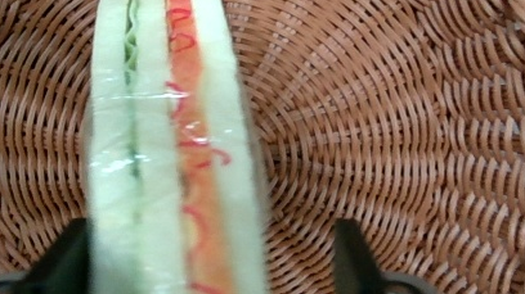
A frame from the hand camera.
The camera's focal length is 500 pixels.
Which way should the sandwich be pushed to move it toward the nearest side edge of the photo, right or left? -> left
If this photo were rotated a quarter turn anticlockwise, which part would the sandwich end up in, top or bottom? -> bottom
